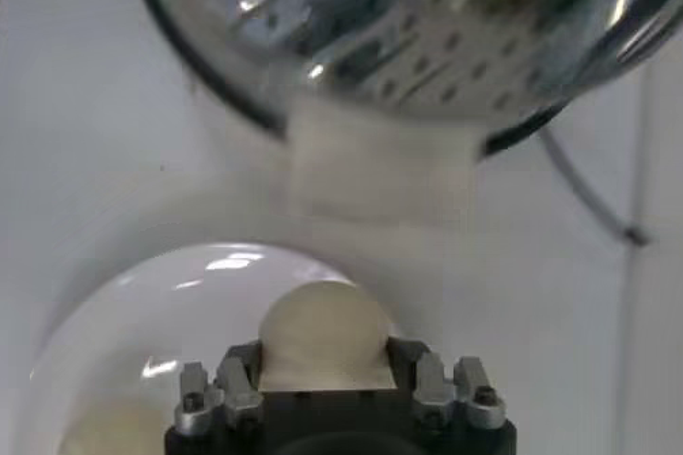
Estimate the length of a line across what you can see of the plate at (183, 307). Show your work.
True size ≈ 23.9 cm
Edge pixels: (12, 454), (271, 246)
Size in the image = √((271 − 12)² + (454 − 246)²) = 332 px
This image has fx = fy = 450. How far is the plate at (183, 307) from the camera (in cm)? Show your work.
Distance from the camera = focal length × true size / size in the image = 450 × 23.9 / 332 = 32.4 cm
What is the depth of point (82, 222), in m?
0.364
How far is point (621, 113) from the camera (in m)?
0.429
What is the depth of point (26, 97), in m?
0.368
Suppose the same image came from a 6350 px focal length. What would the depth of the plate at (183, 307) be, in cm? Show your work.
Distance from the camera = focal length × true size / size in the image = 6350 × 23.9 / 332 = 457.1 cm
